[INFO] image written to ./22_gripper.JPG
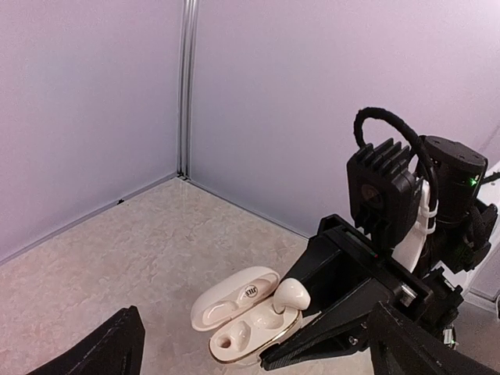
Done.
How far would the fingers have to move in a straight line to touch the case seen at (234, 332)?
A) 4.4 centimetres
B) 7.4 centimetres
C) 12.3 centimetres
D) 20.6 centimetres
A
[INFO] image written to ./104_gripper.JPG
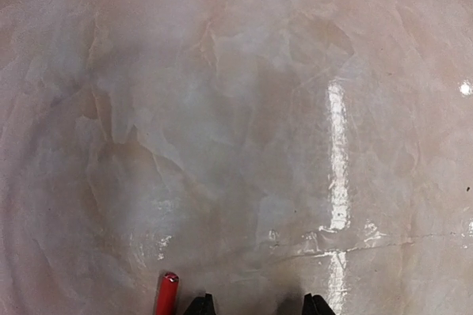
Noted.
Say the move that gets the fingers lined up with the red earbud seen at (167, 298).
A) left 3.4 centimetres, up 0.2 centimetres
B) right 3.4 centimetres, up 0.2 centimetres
A
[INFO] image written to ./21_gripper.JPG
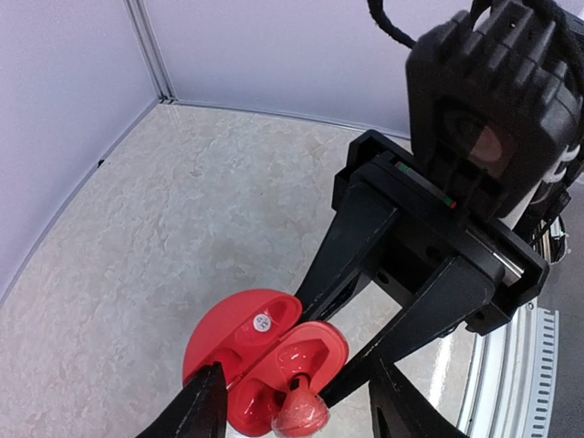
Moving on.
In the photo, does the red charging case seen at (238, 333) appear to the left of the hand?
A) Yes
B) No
A
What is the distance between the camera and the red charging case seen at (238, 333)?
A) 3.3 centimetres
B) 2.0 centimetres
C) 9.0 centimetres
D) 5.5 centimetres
C
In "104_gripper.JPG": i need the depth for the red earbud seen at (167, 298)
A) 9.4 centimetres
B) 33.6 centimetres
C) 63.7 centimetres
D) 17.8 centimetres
A
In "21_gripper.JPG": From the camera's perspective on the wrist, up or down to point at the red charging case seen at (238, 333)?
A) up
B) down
A
